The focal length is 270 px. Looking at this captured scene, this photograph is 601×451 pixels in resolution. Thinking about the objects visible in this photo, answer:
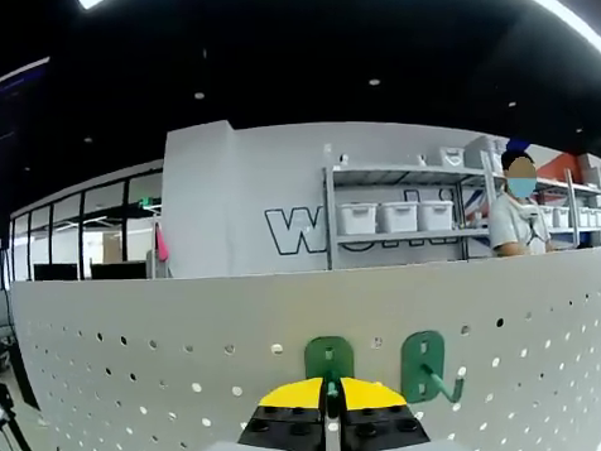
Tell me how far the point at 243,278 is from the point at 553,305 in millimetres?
198

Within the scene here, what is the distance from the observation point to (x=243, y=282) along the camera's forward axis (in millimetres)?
129

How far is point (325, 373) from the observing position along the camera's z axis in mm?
119

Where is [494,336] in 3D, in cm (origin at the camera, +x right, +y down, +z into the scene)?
(11.1, 6.2, 11.4)

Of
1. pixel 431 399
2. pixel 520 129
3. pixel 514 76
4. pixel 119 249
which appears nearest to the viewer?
pixel 431 399

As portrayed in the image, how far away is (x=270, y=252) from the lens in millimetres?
2634

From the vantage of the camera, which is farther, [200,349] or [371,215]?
[371,215]

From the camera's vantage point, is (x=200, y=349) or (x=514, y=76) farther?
(x=514, y=76)

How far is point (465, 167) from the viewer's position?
229.4cm

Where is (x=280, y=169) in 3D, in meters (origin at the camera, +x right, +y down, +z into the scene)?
(-0.207, -0.574, 2.727)

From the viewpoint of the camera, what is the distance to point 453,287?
120 millimetres

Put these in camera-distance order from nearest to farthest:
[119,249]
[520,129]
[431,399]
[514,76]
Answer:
[431,399] < [514,76] < [520,129] < [119,249]

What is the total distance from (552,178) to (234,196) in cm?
415.6

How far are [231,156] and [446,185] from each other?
7.691 feet

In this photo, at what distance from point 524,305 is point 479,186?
3.067 metres

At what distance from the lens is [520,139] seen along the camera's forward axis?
261.6 centimetres

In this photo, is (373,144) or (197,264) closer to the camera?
(197,264)

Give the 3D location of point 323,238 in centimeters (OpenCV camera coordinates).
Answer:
(23.1, 12.5, 264.9)

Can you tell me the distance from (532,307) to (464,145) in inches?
129.52

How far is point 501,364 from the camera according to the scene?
11.1 centimetres

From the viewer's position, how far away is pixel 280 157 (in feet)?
9.003

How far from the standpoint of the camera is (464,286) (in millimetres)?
120

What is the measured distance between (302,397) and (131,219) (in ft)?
13.431
